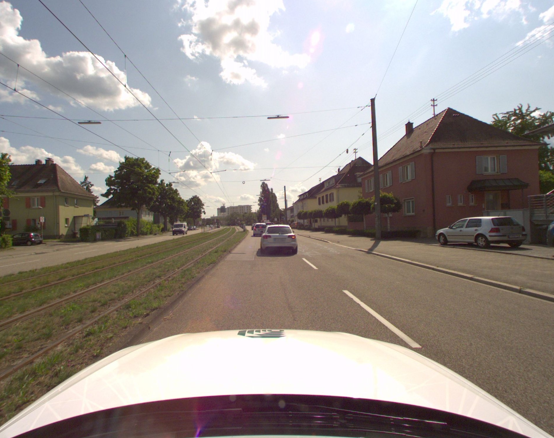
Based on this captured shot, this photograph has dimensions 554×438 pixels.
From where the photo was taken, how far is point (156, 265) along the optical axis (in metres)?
10.7

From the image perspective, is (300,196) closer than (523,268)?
No

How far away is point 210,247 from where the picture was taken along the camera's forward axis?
18.1 meters

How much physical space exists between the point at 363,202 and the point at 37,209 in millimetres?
40166

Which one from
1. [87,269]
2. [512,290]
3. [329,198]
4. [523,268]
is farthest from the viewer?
[329,198]

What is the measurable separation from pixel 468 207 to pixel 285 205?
2032 inches

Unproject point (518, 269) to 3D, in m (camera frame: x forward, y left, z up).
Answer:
(8.60, -6.79, -1.40)

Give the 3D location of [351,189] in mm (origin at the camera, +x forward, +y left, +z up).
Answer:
(45925, -11529, 4513)

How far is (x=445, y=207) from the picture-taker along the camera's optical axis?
22.8 metres

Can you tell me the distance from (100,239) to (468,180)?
130 feet

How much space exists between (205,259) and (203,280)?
4068 millimetres

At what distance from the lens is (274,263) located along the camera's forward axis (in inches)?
426

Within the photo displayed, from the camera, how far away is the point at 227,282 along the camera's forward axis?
741cm

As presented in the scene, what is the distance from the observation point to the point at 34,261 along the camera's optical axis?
14.4 m

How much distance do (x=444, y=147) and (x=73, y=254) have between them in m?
27.1

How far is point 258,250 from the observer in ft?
51.7

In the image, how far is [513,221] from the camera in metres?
13.7

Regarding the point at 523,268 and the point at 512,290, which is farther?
the point at 523,268

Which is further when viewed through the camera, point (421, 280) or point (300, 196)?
point (300, 196)

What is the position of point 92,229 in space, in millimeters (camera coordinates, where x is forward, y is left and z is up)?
(33297, 22695, -1232)

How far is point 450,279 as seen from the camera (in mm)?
7796

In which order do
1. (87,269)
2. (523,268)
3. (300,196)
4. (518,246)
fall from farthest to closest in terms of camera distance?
(300,196) > (518,246) > (87,269) > (523,268)

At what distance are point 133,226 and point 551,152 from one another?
66.4m
